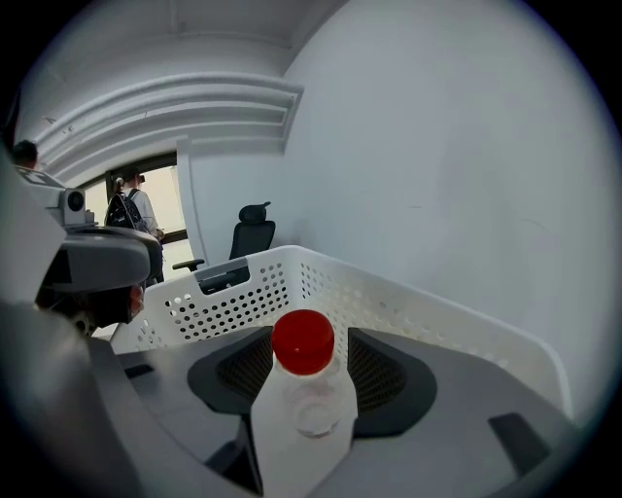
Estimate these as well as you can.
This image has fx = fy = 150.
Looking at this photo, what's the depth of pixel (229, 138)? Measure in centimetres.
Approximately 104.5 centimetres.
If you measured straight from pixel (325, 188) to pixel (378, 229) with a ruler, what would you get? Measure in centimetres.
Approximately 46.8 centimetres.
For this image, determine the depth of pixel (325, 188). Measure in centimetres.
Approximately 93.0 centimetres.
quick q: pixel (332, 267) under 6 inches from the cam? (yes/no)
No.
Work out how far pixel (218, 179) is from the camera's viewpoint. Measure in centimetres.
Approximately 111.8 centimetres.
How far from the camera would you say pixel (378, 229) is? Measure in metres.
Approximately 0.672 metres.
